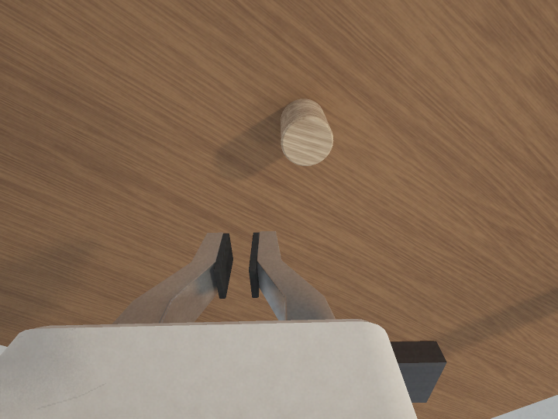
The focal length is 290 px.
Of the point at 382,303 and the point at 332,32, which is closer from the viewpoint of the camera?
the point at 332,32

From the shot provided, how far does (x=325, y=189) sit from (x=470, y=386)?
44.0 centimetres

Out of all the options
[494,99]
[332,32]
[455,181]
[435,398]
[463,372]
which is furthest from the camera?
[435,398]

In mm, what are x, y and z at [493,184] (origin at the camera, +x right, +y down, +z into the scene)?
(175, -21, 233)

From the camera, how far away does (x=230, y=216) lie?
9.89 inches

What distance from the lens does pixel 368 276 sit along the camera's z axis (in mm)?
297

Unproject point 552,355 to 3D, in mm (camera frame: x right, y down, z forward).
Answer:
(375, 200, 391)

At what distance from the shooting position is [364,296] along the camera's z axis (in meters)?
0.32

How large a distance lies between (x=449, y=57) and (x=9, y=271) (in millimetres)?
428

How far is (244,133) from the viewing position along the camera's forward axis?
0.21 metres

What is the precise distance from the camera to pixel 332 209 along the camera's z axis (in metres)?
0.25

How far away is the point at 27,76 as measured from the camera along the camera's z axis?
185 millimetres

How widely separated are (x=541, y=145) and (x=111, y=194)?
339 millimetres

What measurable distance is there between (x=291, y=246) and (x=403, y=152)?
127 millimetres

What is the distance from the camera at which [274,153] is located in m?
0.22

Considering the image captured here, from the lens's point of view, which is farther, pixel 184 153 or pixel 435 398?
pixel 435 398

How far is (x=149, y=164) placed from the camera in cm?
22.2
